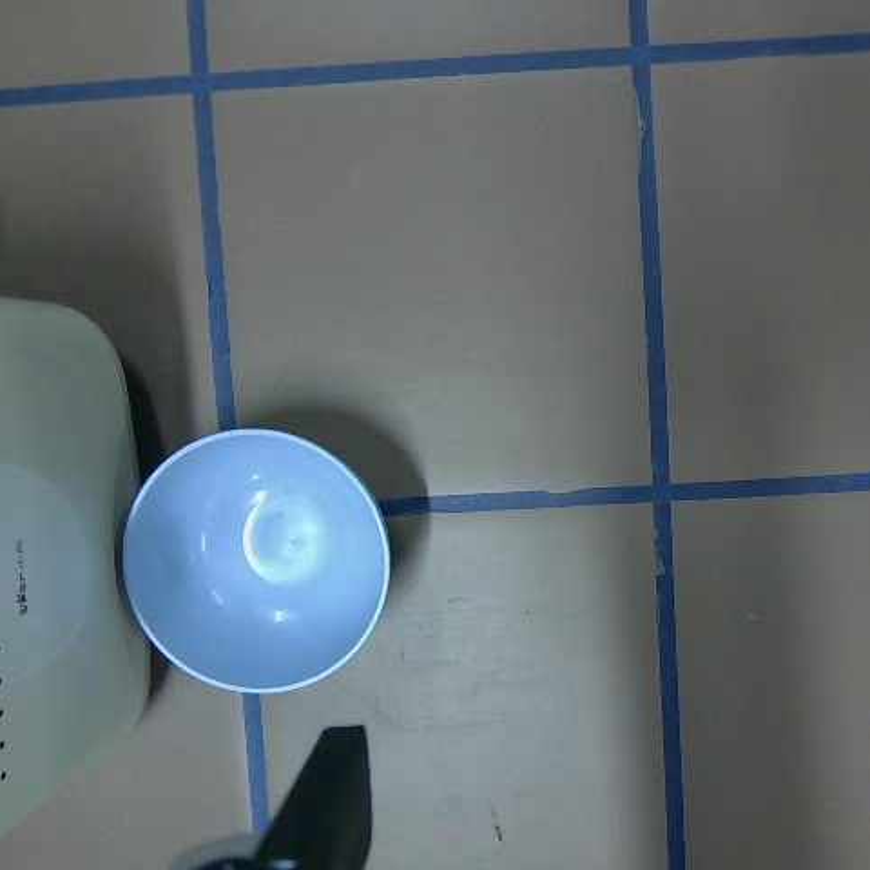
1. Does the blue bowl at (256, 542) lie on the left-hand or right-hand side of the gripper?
Left.
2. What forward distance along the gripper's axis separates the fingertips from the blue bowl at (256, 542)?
12.1 in.
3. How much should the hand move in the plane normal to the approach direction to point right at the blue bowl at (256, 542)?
7.2 in to the left, 1.4 in down.
